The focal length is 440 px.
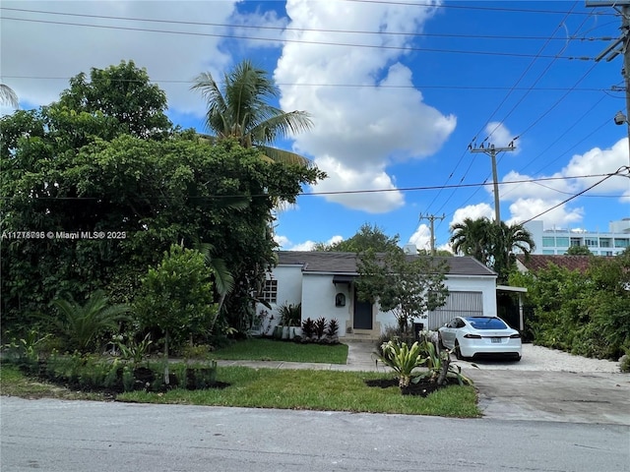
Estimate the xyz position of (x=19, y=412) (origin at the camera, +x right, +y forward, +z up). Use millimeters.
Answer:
(-4403, 6520, -2630)

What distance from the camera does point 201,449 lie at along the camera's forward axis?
496cm

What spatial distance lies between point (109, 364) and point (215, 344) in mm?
5211

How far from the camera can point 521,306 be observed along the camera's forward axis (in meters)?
19.4

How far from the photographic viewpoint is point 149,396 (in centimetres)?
744

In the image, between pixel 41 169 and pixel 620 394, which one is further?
pixel 41 169

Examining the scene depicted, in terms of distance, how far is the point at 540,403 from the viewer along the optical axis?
7742 mm

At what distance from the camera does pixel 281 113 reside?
17.7 m

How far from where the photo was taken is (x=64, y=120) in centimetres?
1349

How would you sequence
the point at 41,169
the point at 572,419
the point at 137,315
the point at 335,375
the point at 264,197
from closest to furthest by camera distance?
the point at 572,419, the point at 137,315, the point at 335,375, the point at 41,169, the point at 264,197

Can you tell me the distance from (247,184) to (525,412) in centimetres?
995

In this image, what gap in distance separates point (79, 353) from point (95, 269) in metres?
4.68

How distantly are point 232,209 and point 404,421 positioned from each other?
912 centimetres

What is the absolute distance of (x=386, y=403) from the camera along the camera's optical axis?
723cm

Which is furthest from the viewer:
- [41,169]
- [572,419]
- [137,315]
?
[41,169]

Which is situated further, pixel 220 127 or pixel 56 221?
pixel 220 127

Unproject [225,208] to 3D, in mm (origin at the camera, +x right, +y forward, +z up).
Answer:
(-2779, 13664, 845)

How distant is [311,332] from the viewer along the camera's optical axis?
1755cm

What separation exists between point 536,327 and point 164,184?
1553 centimetres

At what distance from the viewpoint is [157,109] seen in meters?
15.9

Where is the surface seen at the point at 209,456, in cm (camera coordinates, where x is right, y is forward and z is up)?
(-115, 475, -240)

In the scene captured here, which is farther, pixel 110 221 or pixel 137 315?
pixel 110 221

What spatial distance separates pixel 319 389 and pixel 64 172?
9.09 meters
